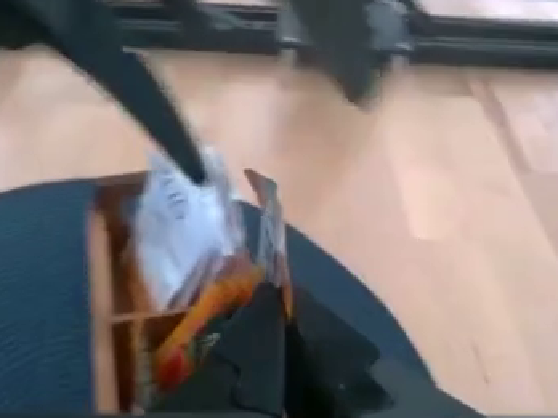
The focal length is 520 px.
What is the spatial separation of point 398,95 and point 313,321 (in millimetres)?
443

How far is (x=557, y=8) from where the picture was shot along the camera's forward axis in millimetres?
658

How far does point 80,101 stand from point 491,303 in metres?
0.365

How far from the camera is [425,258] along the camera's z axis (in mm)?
347

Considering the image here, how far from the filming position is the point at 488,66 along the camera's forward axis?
1.823 feet

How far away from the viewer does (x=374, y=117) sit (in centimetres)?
47.0

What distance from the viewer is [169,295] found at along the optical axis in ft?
0.775

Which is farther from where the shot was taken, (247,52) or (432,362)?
(247,52)

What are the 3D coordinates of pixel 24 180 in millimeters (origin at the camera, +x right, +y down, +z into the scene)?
(-189, -22, 370)

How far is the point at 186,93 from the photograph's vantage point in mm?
476

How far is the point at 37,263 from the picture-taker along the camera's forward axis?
31.0cm

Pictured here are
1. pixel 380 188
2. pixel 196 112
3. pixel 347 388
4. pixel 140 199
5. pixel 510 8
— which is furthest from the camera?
pixel 510 8

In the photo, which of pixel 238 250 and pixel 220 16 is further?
pixel 220 16

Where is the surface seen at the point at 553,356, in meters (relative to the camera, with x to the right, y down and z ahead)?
(0.153, 0.083, 0.301)

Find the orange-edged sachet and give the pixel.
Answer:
(263, 231)

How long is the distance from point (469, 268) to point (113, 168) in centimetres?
26.0

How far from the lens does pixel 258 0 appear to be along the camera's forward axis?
59.7 centimetres

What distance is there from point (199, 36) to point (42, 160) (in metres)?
0.224

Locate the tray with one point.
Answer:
(108, 308)
